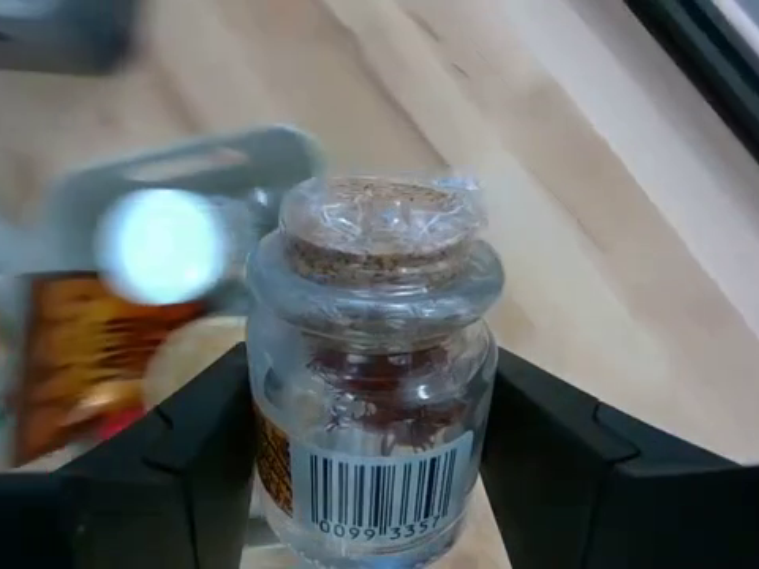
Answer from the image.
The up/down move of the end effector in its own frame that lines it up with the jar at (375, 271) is 32 millimetres up.
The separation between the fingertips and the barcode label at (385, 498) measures 36 millimetres.
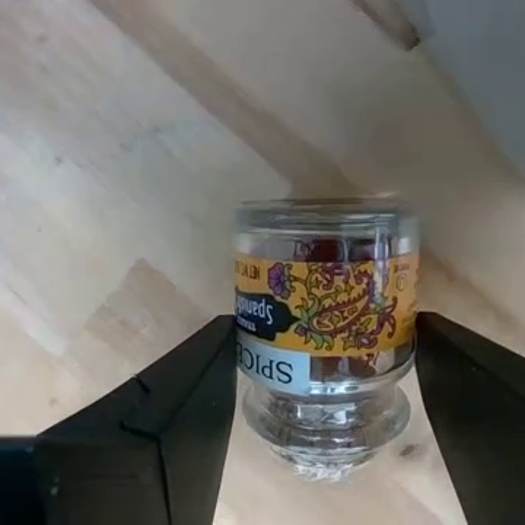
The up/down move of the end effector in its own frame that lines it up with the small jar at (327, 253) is 26 millimetres up.
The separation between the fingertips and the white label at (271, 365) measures 22 millimetres.
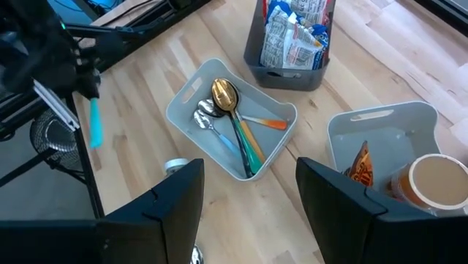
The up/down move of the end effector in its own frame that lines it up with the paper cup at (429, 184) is 87 millimetres down.
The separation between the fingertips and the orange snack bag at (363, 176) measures 274 millimetres.
